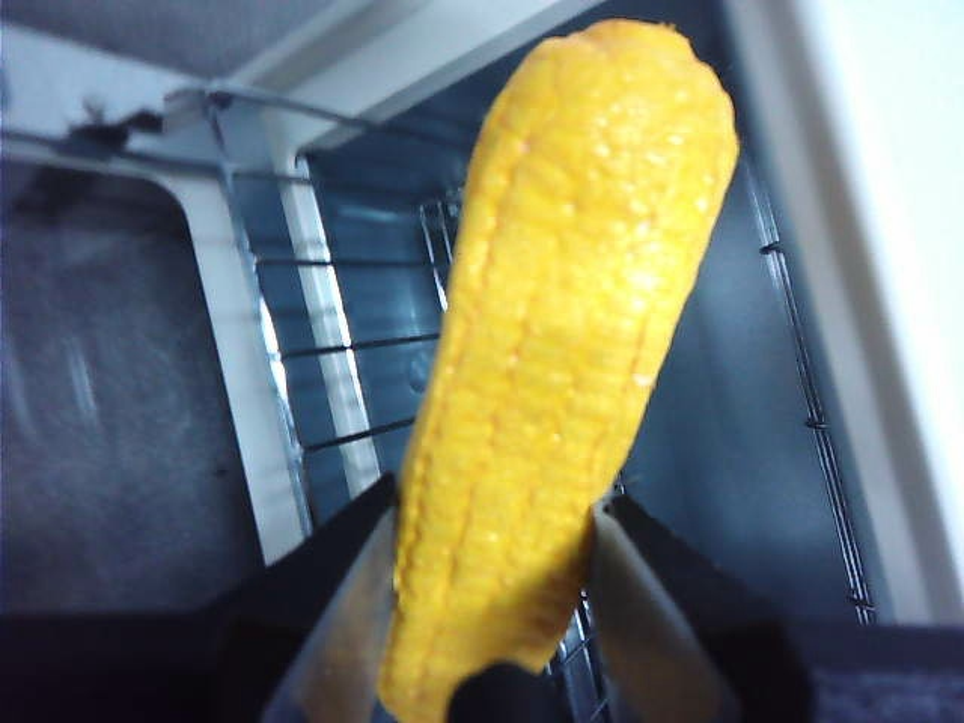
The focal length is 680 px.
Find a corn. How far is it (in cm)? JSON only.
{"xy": [561, 345], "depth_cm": 10.0}
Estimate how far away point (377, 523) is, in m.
0.106
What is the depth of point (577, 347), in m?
0.100
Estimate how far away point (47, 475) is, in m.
0.183
